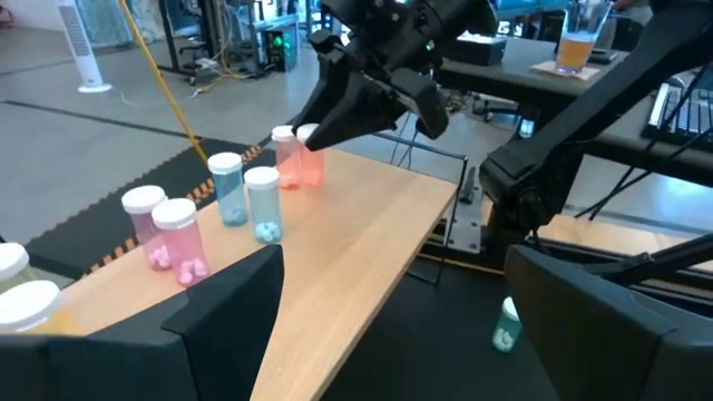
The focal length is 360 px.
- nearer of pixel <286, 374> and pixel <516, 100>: pixel <286, 374>
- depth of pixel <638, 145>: 0.75 m
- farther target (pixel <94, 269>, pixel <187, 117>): pixel <187, 117>
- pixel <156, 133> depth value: 2.81 m
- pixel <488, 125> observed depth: 3.22 m
